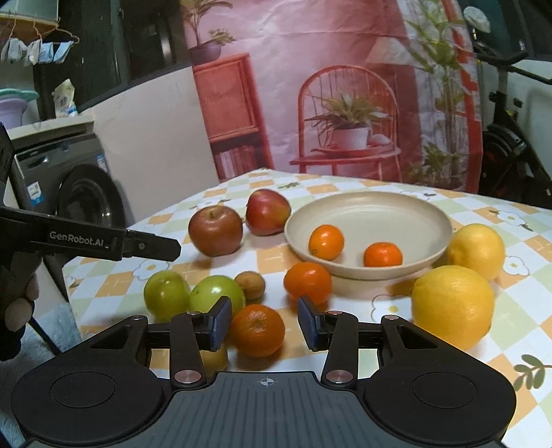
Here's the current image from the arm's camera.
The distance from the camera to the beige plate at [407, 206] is 314 mm.
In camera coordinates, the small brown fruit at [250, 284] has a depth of 225 mm.
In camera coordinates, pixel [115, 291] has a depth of 288 mm.
